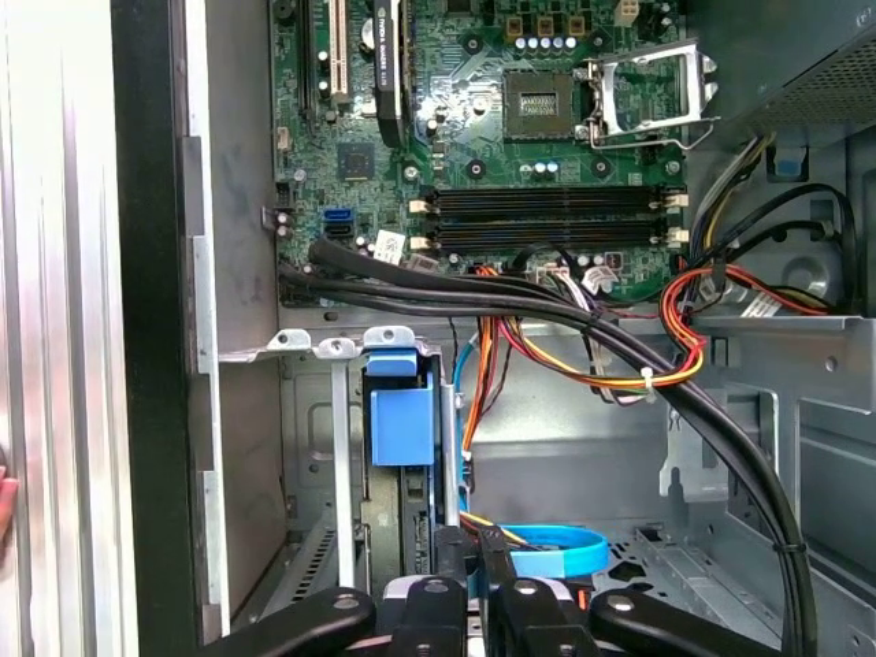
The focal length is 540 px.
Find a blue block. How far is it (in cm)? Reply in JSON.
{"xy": [403, 414], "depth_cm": 18.5}
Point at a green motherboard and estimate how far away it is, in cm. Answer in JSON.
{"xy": [497, 103], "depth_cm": 32.2}
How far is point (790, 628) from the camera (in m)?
0.205
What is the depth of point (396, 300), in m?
0.256
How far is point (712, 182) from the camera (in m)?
0.333
